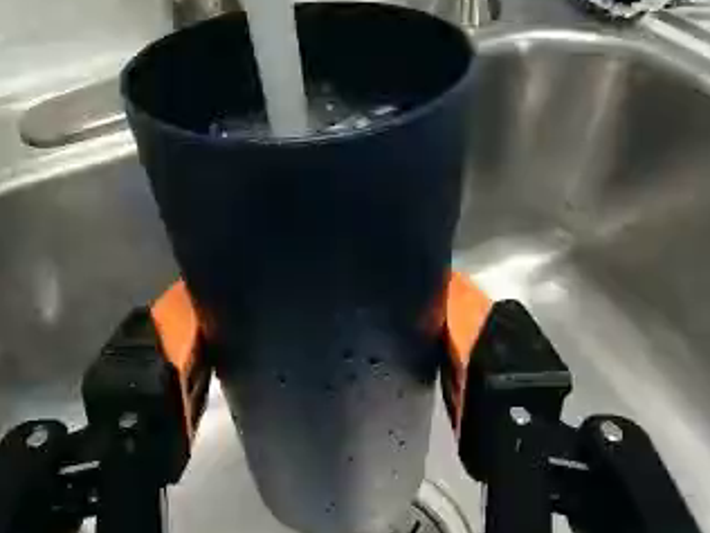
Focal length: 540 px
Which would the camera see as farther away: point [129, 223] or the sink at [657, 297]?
sink at [657, 297]
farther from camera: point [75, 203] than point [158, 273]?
No.
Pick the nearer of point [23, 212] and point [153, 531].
point [153, 531]
